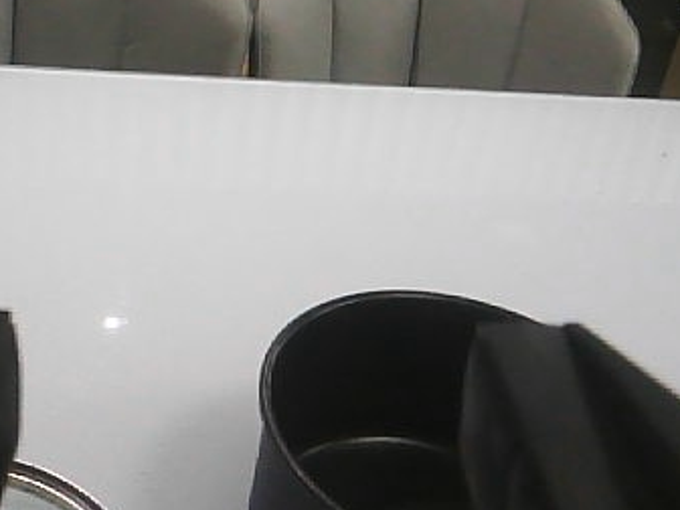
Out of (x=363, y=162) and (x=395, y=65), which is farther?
(x=395, y=65)

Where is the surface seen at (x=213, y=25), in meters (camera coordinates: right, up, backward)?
(-0.139, 0.253, -1.073)

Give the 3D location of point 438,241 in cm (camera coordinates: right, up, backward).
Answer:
(6.9, 1.0, -71.8)

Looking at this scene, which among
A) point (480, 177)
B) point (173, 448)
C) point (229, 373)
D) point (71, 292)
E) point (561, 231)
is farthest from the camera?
point (480, 177)

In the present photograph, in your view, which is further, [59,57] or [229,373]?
[59,57]

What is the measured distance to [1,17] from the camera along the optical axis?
42.91 inches

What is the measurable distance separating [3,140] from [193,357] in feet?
0.926

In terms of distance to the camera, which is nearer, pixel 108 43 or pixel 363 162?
pixel 363 162

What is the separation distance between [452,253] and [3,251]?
0.304m

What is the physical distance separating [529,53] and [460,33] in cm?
8.9

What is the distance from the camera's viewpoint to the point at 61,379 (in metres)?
0.516

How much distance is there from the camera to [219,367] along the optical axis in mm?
550

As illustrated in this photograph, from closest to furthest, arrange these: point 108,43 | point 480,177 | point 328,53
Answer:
point 480,177
point 108,43
point 328,53

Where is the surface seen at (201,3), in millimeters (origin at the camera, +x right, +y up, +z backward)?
(-153, 278, -1071)

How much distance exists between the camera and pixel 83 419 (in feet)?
1.623

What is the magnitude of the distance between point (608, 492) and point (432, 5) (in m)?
1.218

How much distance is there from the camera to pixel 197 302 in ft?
1.964

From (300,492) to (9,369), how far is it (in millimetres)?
276

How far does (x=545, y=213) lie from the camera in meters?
0.789

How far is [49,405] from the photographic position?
1.635 feet

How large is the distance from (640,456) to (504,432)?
0.015 metres

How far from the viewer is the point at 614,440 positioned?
0.095 m

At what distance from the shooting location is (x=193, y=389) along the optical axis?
1.736 ft
